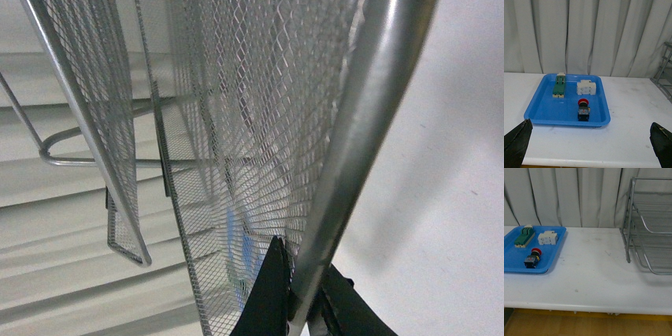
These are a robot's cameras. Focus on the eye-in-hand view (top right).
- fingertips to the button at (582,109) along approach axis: 0.30 m
